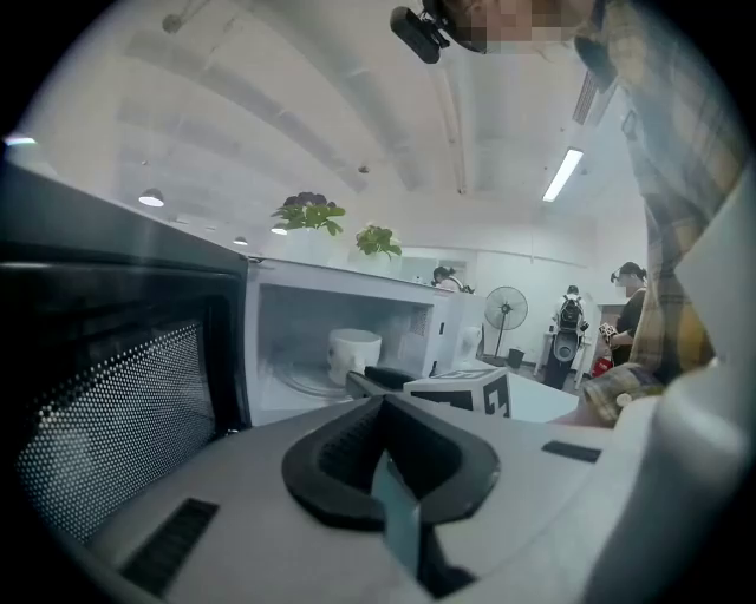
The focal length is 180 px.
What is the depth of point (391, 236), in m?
0.410
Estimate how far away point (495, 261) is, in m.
3.262
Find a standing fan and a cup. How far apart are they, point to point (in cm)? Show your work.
Standing fan: at (506, 316), depth ~ 299.1 cm
Cup: at (354, 352), depth ~ 29.5 cm
Offset in the image plane ~ 242.6 cm
Depth offset = 299.1 - 29.5 = 269.6 cm
Distance = sqrt(offset in the image plane**2 + depth offset**2) = sqrt(242.6**2 + 269.6**2) = 362.7 cm
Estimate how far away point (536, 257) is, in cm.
283.3
